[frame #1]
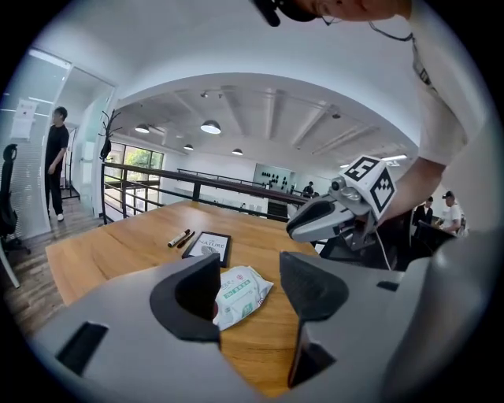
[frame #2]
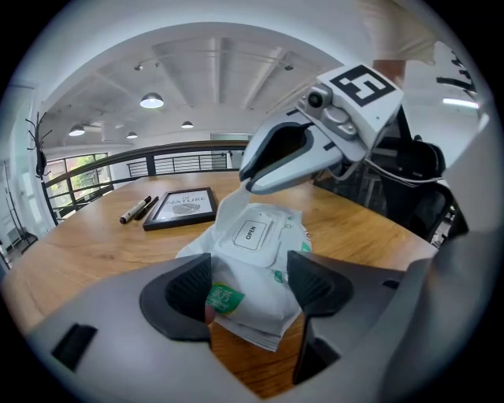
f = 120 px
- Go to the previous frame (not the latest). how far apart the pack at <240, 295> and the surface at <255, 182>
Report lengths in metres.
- ~6.64 meters.
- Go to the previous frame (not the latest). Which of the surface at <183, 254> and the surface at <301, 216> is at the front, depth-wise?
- The surface at <301, 216>.
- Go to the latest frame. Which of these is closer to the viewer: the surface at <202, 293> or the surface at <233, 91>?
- The surface at <202, 293>.
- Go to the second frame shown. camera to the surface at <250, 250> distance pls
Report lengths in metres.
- ~0.12 meters.
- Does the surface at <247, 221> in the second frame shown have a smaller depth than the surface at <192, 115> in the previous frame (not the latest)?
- Yes.
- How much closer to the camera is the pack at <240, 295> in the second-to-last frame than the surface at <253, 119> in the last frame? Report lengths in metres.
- 5.81 meters.
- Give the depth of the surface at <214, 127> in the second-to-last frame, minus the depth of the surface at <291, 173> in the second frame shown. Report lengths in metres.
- 2.51 meters.
